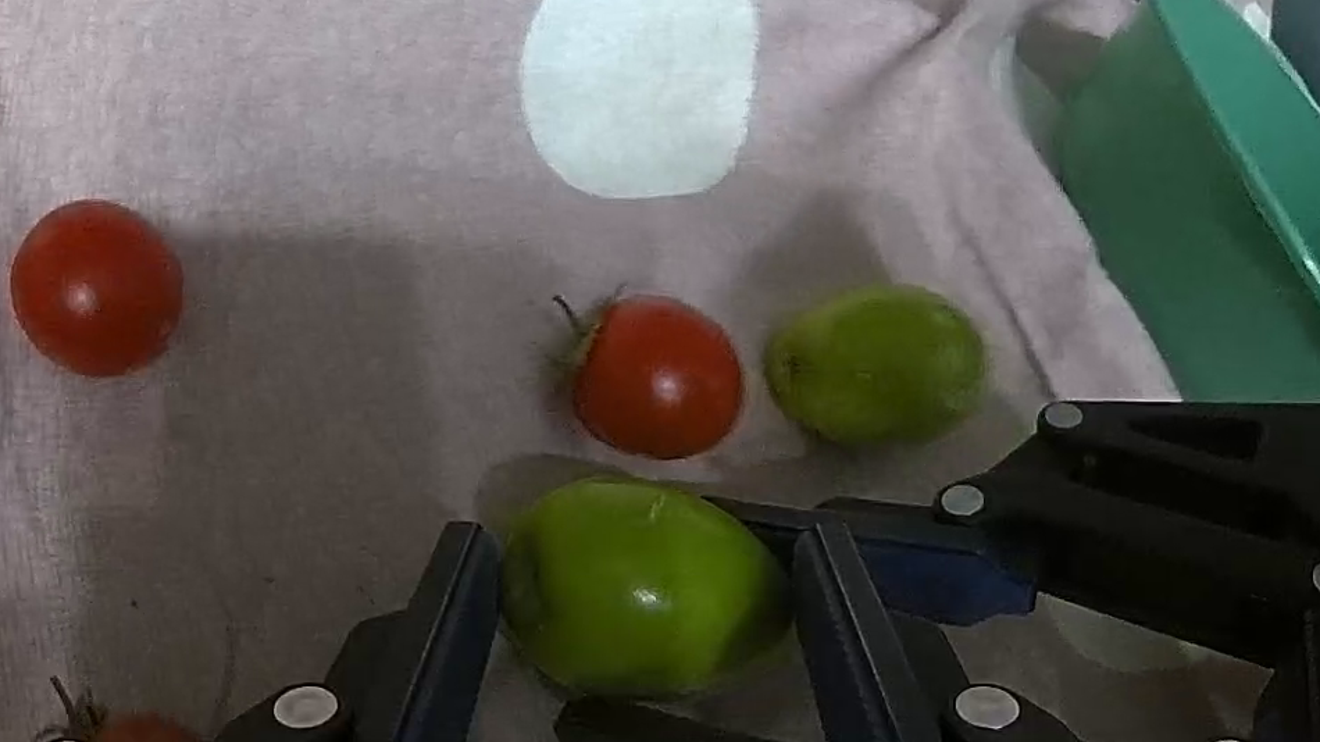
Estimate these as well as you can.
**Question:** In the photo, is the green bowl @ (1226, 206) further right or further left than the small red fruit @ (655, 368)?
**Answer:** right

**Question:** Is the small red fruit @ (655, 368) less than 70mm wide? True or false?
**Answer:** true

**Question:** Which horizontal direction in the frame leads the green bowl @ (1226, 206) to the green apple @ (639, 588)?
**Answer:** left

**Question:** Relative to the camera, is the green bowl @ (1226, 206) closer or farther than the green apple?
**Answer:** farther

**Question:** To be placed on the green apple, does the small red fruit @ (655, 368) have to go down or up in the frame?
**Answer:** down

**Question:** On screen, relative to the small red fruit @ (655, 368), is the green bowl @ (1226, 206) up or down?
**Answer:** up

